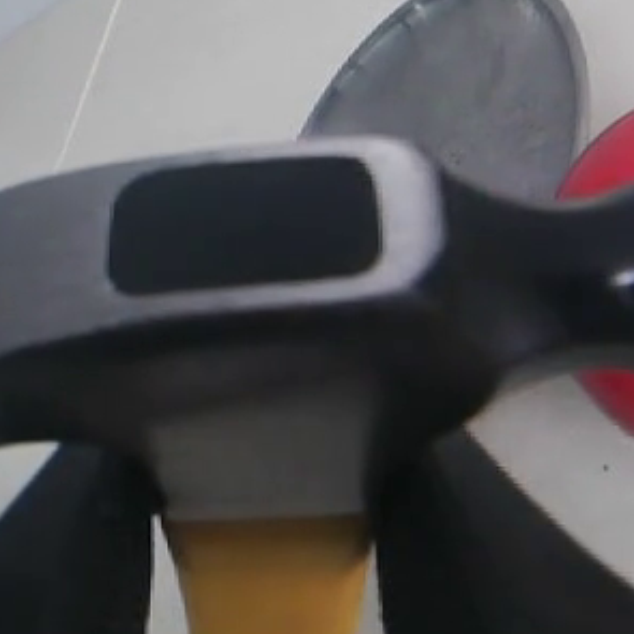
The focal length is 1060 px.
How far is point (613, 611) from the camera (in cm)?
7.5
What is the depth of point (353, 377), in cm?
7.4
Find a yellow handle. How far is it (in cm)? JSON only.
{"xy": [271, 585], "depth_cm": 10.2}
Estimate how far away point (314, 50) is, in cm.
59.9
